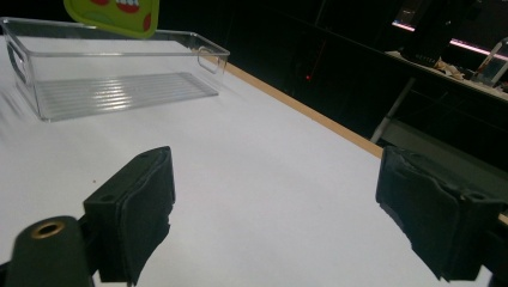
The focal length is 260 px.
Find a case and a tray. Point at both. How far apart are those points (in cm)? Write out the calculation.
Case: at (114, 12), depth ≈ 23.2 cm
Tray: at (119, 90), depth ≈ 32.6 cm
Gap in the image plane ≈ 6.7 cm
Depth gap = 32.6 − 23.2 = 9.4 cm
Total distance = √(gap in the image plane² + depth gap²) = √(6.7² + 9.4²) = 11.5 cm
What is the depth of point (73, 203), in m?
0.202
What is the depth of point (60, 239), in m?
0.049
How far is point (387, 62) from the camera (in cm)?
102.5
